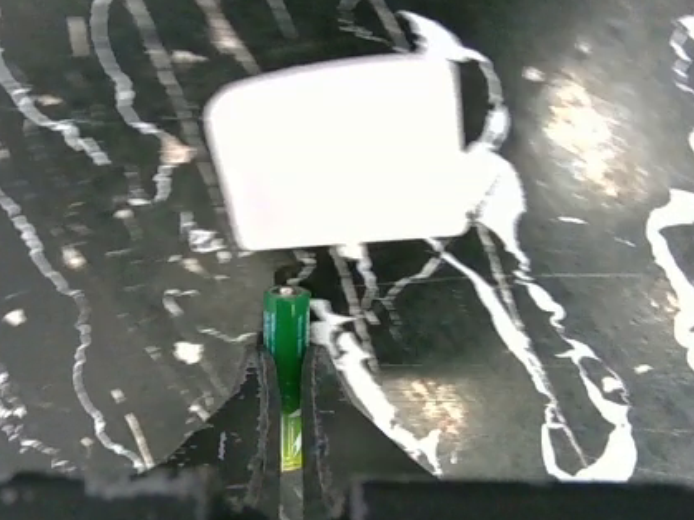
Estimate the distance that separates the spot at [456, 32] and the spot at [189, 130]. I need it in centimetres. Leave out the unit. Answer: 5.8
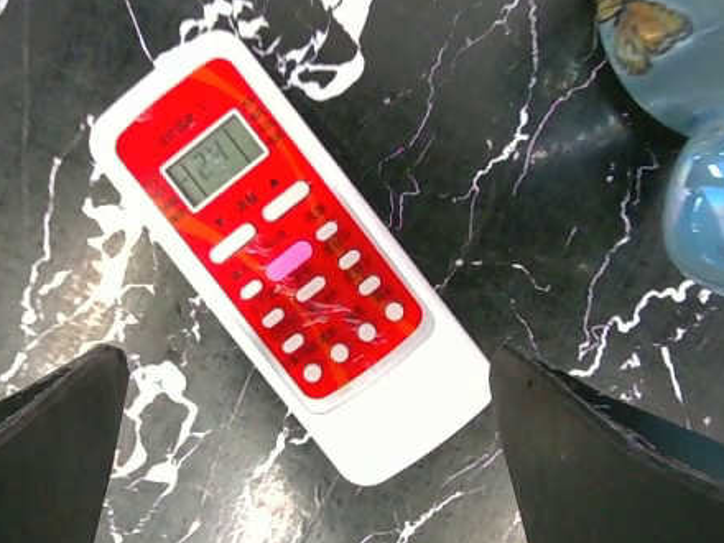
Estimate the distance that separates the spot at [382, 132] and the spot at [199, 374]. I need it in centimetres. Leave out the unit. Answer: 9.3
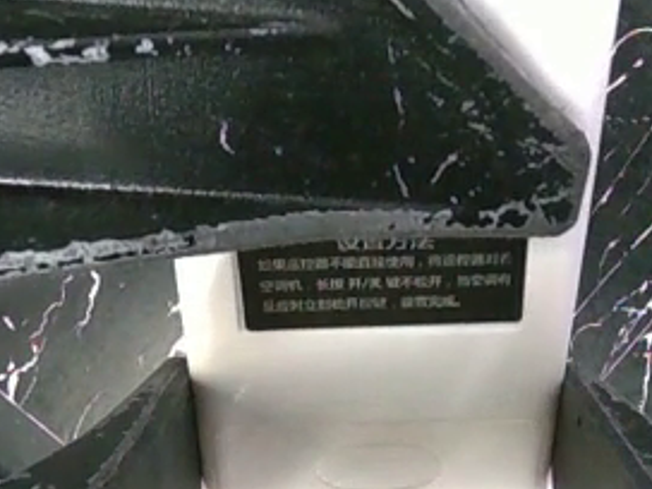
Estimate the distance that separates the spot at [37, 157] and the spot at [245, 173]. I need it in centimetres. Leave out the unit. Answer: 2.3
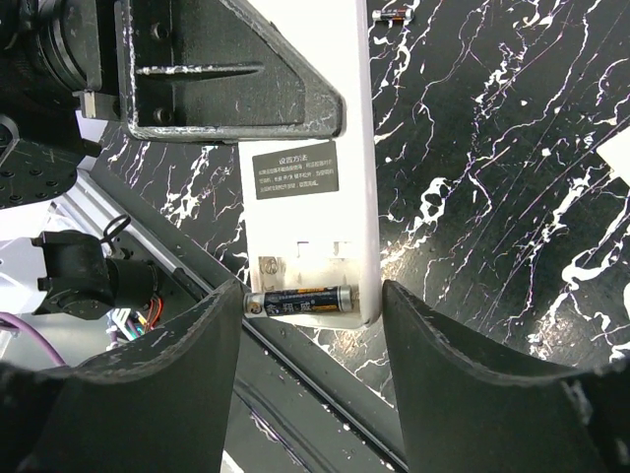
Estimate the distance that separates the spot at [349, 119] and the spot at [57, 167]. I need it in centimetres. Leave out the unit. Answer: 20.2
